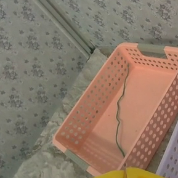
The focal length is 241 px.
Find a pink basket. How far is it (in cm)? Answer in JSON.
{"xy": [102, 120], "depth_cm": 60.3}
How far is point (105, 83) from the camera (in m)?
0.603
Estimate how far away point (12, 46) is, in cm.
69.7
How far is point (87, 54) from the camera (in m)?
0.890
